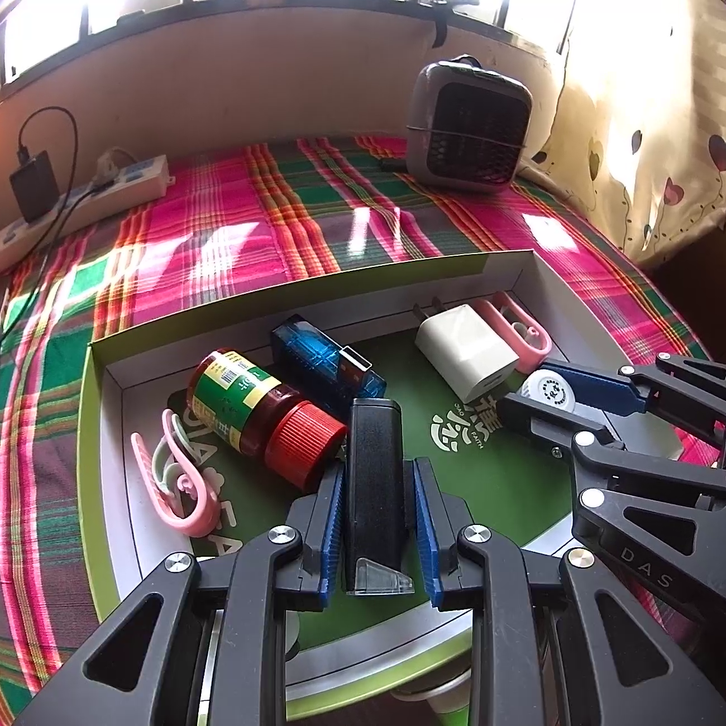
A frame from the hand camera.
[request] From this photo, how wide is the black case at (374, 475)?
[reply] ~0.7 inches
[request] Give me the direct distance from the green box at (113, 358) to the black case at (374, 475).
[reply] ~4.8 inches
